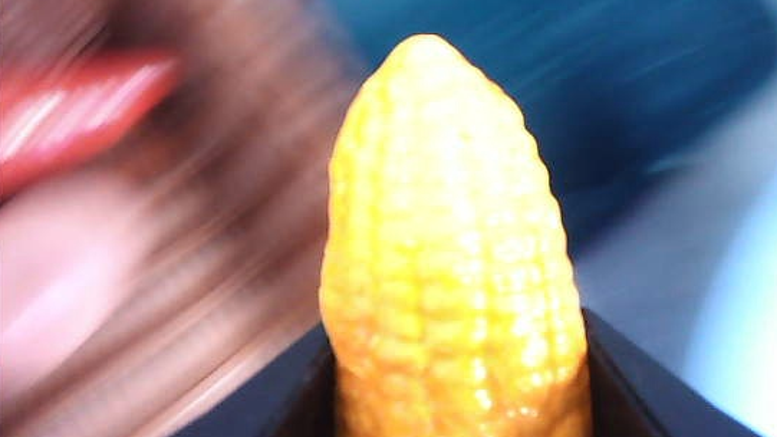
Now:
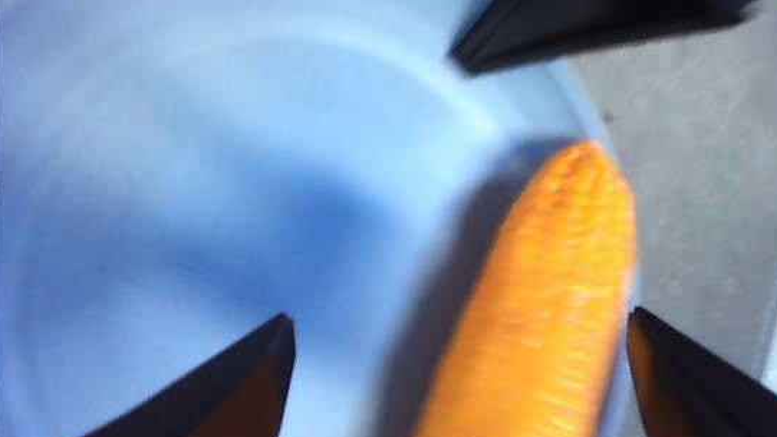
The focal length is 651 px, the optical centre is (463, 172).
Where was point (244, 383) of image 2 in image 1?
on the gripper
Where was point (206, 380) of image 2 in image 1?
on the gripper
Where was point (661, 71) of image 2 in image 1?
out of view
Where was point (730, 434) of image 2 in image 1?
on the gripper
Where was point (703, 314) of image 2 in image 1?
out of view
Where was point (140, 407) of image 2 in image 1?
on the gripper
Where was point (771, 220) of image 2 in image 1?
out of view
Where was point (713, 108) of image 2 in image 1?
out of view
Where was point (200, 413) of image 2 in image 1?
on the gripper
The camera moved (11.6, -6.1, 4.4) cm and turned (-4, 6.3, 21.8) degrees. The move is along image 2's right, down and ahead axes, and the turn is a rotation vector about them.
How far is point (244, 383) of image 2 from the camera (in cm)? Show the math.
Same point in image 1: it moves with the camera, so can't triangulate
Estimated depth: about 9.8 cm
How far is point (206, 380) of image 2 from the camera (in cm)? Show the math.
Same point in image 1: it moves with the camera, so can't triangulate
Estimated depth: about 9.5 cm
